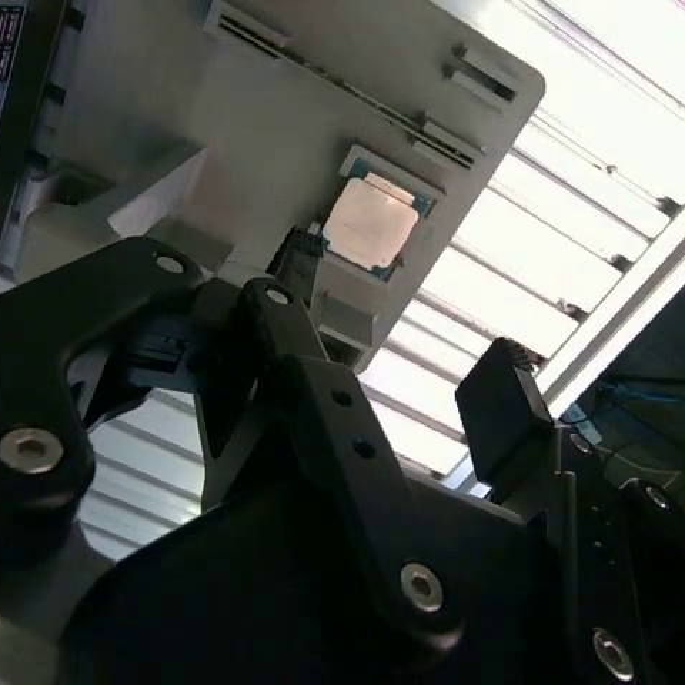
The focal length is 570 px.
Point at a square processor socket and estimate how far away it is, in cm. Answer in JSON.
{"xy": [374, 217], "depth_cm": 30.4}
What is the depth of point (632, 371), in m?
1.300
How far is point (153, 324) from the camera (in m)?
0.099
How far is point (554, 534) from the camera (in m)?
0.089
